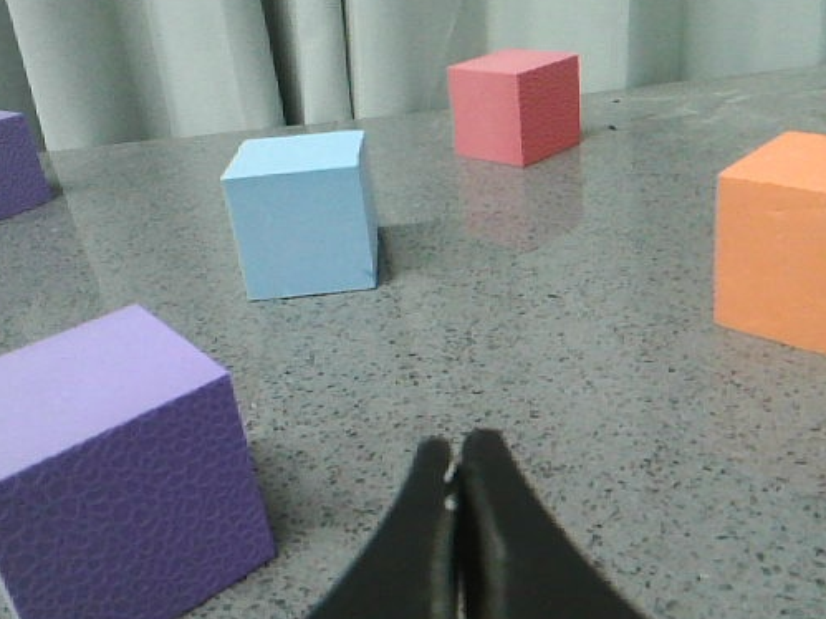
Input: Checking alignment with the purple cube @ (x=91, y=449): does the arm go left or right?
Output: Left.
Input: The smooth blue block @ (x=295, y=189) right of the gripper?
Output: No.
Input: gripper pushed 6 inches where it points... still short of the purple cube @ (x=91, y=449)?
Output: No.
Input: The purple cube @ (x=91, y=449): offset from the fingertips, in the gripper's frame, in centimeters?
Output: Left by 8.5 centimeters, then down by 3.1 centimeters, then forward by 6.1 centimeters.
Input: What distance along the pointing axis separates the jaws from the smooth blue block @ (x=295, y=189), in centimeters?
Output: 25.0 centimeters.
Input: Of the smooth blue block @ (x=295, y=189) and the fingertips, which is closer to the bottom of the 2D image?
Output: The fingertips.
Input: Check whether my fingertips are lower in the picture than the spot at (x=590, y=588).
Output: No.
